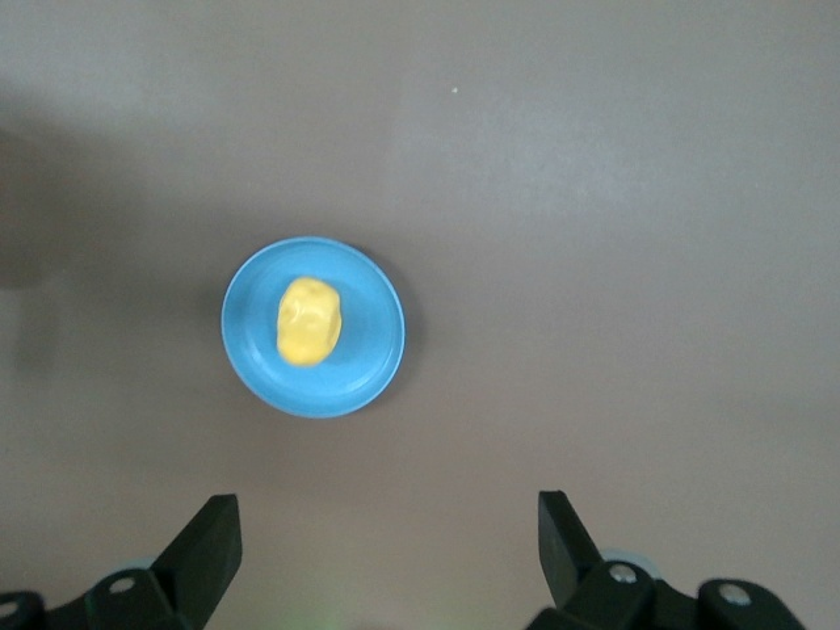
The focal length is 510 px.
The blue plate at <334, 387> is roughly 19.6 centimeters across.
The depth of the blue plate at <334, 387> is 57.0 centimeters.
